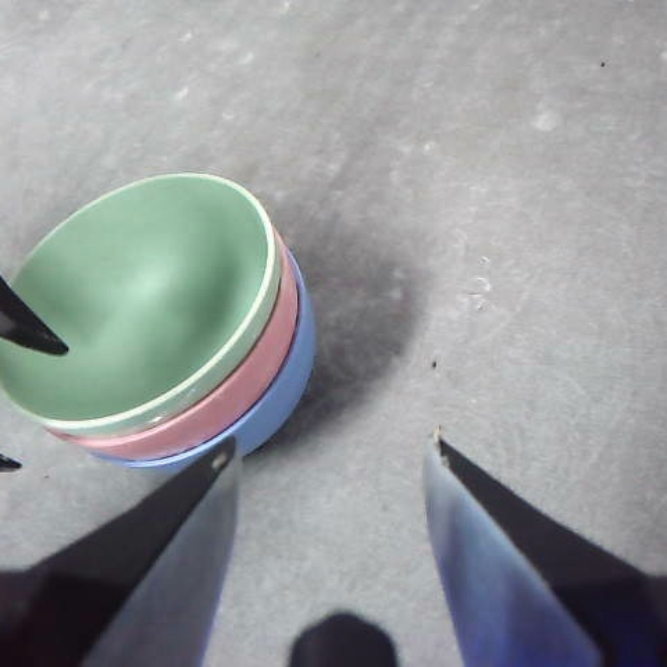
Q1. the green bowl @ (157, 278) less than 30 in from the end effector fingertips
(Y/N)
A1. Y.

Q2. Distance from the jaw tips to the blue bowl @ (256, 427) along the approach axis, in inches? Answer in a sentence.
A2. Looking down the gripper's axis, the fingertips are behind the blue bowl @ (256, 427) by 6.1 in.

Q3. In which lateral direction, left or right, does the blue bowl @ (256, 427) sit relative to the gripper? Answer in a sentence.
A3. The lateral correction needed for the blue bowl @ (256, 427) is to the left.

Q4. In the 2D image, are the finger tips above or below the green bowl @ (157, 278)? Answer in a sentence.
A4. The finger tips appear below the green bowl @ (157, 278) in the 2D image.

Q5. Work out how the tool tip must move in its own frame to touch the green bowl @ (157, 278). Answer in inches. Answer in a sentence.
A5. The TCP reaches the green bowl @ (157, 278) after a tool-frame translation of 4.2 in left, 1.4 in down and 10.2 in forward.

